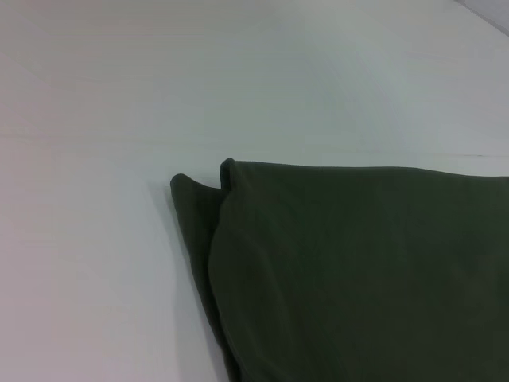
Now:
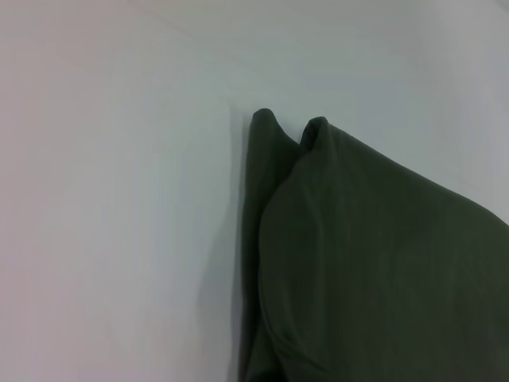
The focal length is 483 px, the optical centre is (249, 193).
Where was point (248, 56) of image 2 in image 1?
[148, 135]
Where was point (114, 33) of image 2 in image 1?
[20, 170]
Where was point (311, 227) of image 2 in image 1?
[254, 256]
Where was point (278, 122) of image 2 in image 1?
[195, 179]
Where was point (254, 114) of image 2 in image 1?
[170, 182]
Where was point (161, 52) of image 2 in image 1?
[68, 167]
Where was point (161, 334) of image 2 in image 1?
out of view
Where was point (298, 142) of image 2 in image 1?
[219, 186]
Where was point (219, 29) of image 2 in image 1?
[113, 123]
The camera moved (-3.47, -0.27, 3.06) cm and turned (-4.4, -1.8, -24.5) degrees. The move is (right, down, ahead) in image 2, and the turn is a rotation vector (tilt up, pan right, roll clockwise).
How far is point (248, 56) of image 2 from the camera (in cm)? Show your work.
In image 1: (148, 135)
Lens distortion: small
With the camera's turn undone = (148, 135) rotated by (4.4, 1.8, 24.5) degrees = (203, 64)
Parallax in x = 203 − 248 = -45 px
Pixels from centre = 203 − 249 = -46 px
Depth = (focal length × move right − pixels from centre × move ahead) ÷ parallax = (483 × (-3.47) − (-46) × 3.06) ÷ (-45) = (-1676.01 − (-140.76)) ÷ (-45) = -1535.25 ÷ (-45) = 34.1 cm
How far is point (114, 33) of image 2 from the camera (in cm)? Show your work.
In image 1: (20, 170)
Lens distortion: small
With the camera's turn undone = (20, 170) rotated by (4.4, 1.8, 24.5) degrees = (73, 44)
Parallax in x = 73 − 114 = -41 px
Pixels from centre = 73 − 249 = -176 px
Depth = (focal length × move right − pixels from centre × move ahead) ÷ parallax = (483 × (-3.47) − (-176) × 3.06) ÷ (-41) = (-1676.01 − (-538.56)) ÷ (-41) = -1137.45 ÷ (-41) = 27.7 cm
